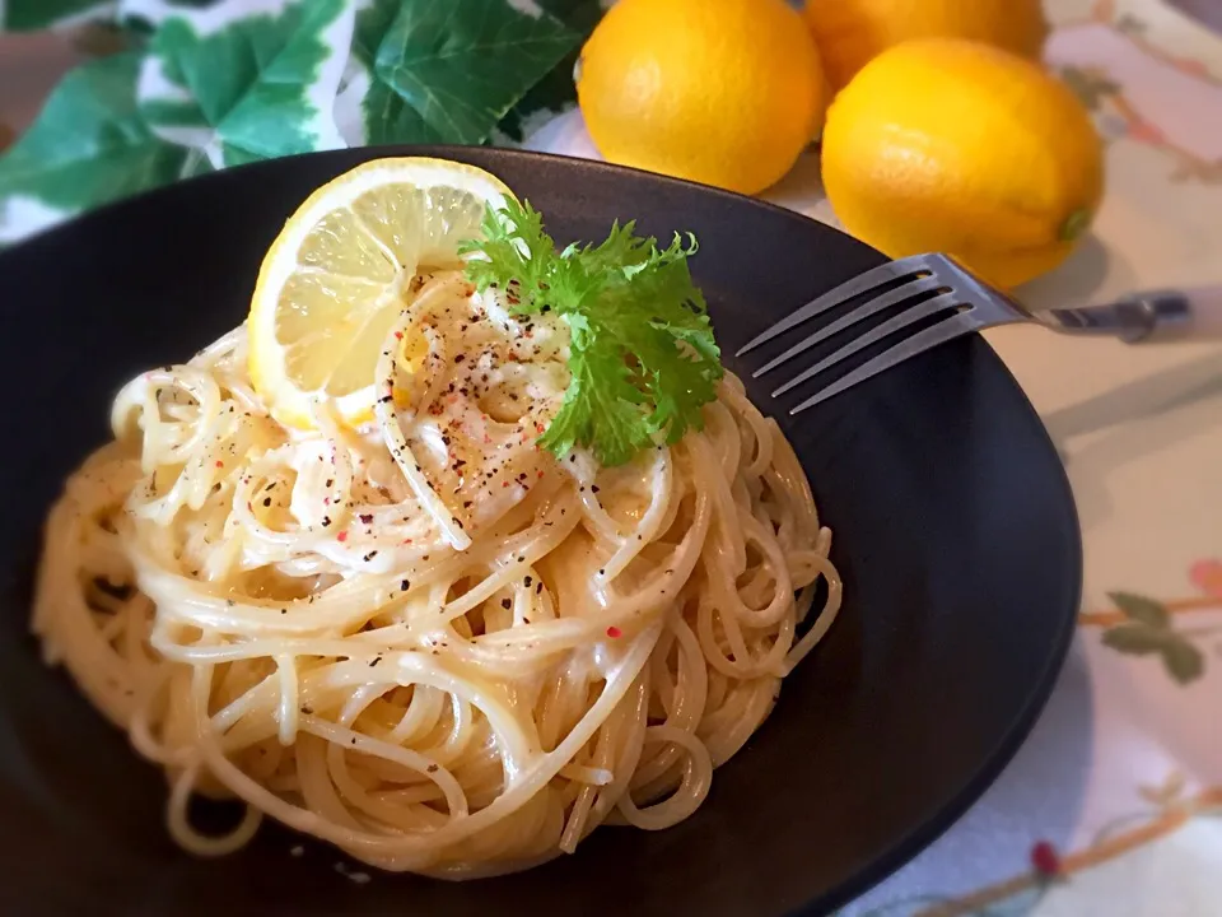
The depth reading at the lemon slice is 29.7 centimeters.
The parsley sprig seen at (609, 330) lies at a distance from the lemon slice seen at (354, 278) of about 5.9 centimeters.
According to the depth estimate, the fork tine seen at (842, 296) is 31.3 centimeters from the camera.
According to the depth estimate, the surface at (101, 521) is 30.1 centimeters from the camera.
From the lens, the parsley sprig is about 27.2 centimeters away.
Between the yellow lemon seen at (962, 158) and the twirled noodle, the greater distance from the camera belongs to the yellow lemon.
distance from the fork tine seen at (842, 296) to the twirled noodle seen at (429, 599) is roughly 11.0 centimeters
